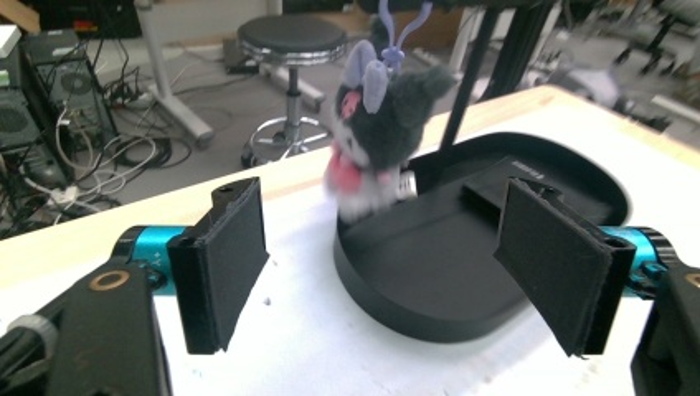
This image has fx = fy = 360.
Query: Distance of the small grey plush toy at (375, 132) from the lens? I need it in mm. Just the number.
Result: 222
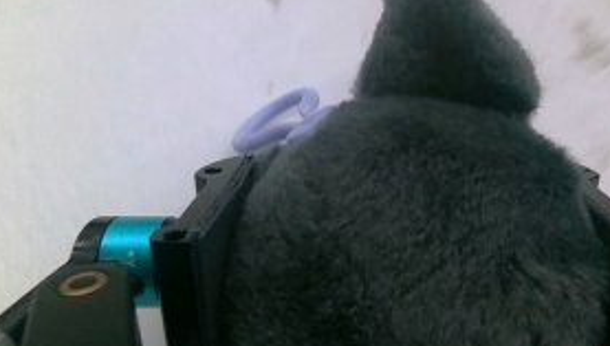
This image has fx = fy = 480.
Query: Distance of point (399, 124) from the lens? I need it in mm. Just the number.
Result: 79
